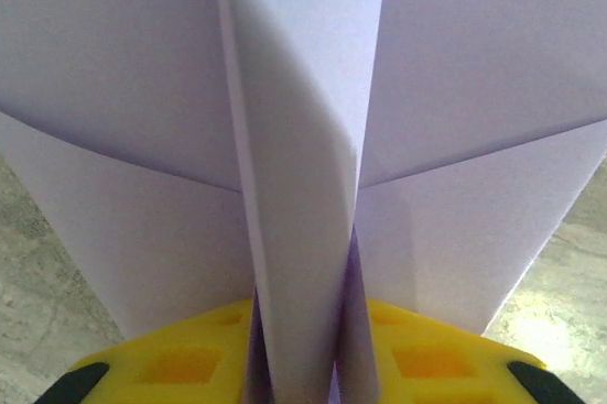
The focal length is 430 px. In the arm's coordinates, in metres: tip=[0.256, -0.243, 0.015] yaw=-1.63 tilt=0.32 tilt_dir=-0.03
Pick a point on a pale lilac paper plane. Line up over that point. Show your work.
Pale lilac paper plane: pixel (175, 58)
Spot straight below the gripper: (305, 321)
Gap right in the picture ≈ -0.025 m
Gap up in the picture ≈ 0.056 m
Picture right, in the arm's axes = (cos(yaw), sin(yaw)) = (cos(-1.63), sin(-1.63)) = (-0.059, -0.998)
Picture up, in the arm's axes = (-sin(yaw), cos(yaw)) = (0.998, -0.059)
Move = gap right × picture right + gap up × picture up = -0.025 × (-0.059, -0.998) + 0.056 × (0.998, -0.059) = (0.057, 0.022) m
New position = tip + move = (0.256, -0.243) + (0.057, 0.022) = (0.313, -0.221) m
Length of the move = √(0.057² + 0.022²) = 0.061 m
Lined up already (within 0.02 m)? 0.061 ≥ 0.02, so no
